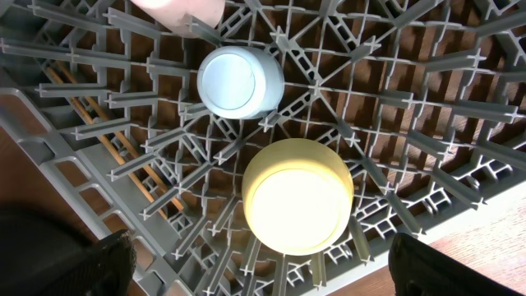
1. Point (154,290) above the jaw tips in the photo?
no
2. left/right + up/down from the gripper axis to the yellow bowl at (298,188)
right 1.3 inches, down 2.4 inches
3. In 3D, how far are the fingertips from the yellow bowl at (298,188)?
5.8 inches
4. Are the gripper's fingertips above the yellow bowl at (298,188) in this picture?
no
